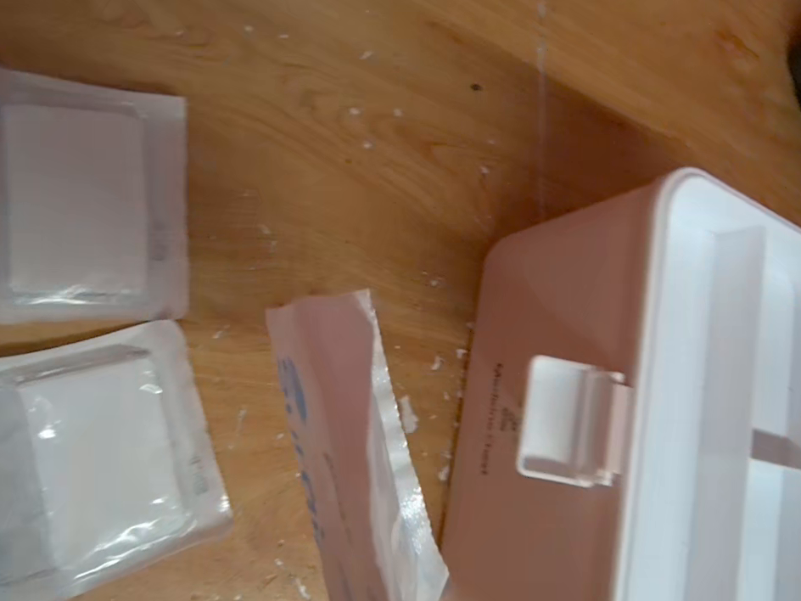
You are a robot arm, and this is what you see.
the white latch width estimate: 39 mm
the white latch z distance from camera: 229 mm
